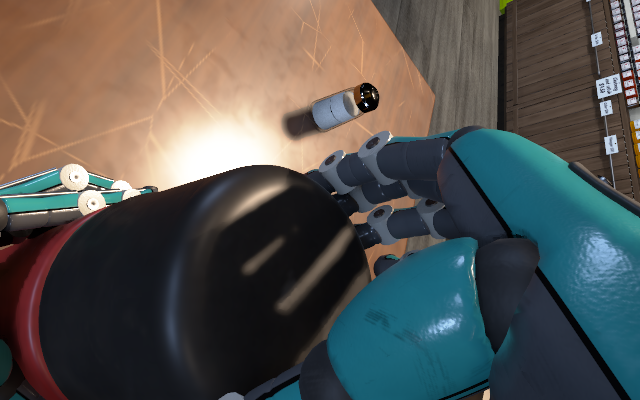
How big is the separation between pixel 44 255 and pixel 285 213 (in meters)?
0.082

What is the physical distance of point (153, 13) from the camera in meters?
0.401

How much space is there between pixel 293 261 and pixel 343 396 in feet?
0.146

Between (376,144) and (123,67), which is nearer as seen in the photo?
(376,144)

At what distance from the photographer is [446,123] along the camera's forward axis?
2683 millimetres

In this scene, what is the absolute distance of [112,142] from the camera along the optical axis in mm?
351

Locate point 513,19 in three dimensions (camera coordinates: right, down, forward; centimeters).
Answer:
(165.7, -154.6, 372.9)

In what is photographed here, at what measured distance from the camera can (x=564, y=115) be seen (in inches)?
117.00

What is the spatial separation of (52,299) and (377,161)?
93 millimetres

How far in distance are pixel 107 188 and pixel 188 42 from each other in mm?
295

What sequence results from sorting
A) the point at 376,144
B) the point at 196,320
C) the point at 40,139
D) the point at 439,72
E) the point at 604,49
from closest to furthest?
the point at 196,320, the point at 376,144, the point at 40,139, the point at 439,72, the point at 604,49

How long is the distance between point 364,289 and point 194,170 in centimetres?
36.1

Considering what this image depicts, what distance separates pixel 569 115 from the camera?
2.945 metres

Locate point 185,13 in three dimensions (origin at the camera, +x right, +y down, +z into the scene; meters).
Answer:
(-0.132, -0.184, 0.428)

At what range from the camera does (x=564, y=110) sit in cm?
298.9

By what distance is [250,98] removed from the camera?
47.3 centimetres

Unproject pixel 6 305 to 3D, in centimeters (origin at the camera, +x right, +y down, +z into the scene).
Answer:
(-10.2, 3.4, 14.1)

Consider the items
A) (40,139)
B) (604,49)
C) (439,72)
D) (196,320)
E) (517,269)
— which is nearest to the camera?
(517,269)

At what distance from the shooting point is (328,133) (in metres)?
0.564

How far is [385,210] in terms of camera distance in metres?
0.136

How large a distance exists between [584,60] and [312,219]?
3.645 m

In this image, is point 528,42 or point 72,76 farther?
point 528,42
